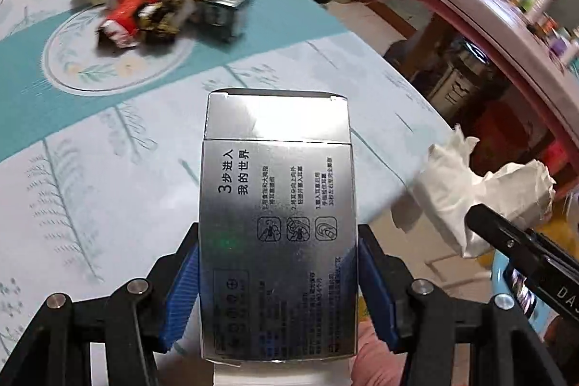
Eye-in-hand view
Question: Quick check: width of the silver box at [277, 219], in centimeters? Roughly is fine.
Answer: 6 cm

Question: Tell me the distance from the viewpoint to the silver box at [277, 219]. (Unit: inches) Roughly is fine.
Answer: 4 in

